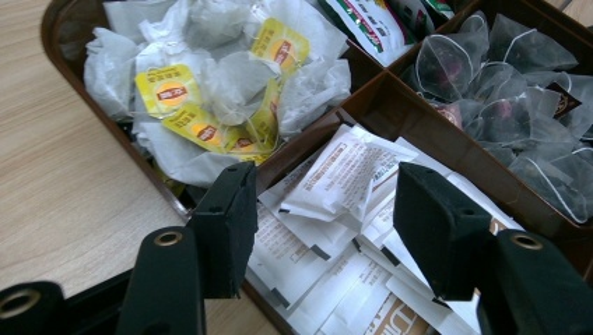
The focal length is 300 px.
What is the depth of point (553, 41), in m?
0.20
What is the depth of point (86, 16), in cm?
15.1
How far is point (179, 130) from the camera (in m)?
0.14
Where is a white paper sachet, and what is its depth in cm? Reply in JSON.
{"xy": [351, 175], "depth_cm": 15.0}
